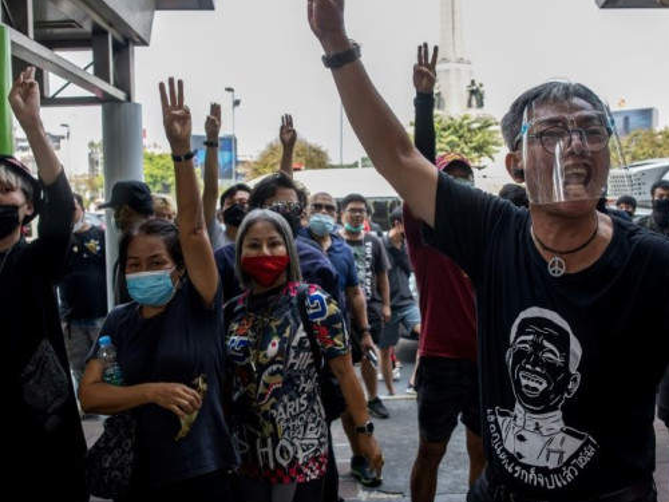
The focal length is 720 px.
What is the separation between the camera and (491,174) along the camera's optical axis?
126ft

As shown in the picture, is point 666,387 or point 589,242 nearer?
point 589,242

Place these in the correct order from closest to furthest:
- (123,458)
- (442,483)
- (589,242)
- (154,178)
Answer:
(589,242), (123,458), (442,483), (154,178)

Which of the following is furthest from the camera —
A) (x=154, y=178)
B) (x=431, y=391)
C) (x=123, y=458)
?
(x=154, y=178)

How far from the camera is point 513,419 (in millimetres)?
1844

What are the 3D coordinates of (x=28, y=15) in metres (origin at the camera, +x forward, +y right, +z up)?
(4.84, -1.99, 1.53)

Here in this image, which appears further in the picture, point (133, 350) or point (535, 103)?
point (133, 350)

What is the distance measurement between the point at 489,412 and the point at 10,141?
353cm

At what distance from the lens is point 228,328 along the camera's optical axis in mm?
3259

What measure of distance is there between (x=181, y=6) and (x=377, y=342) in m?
5.01

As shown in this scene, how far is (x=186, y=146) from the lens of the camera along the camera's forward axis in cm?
294

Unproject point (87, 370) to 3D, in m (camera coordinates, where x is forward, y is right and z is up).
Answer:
(2.91, -0.97, -0.47)

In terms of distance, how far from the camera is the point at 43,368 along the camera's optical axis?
2.79 m

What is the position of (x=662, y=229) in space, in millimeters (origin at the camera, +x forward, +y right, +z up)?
(7298, 3431, 224)

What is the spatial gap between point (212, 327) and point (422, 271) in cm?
138

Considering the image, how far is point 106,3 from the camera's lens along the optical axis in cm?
654

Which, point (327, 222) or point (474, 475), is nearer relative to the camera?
point (474, 475)

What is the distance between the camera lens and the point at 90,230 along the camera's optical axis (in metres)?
6.89

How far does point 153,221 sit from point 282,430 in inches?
40.7

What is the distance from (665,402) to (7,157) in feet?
11.2

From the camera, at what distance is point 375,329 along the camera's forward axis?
657 centimetres

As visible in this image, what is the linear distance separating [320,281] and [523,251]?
2345mm

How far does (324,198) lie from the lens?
5985 millimetres
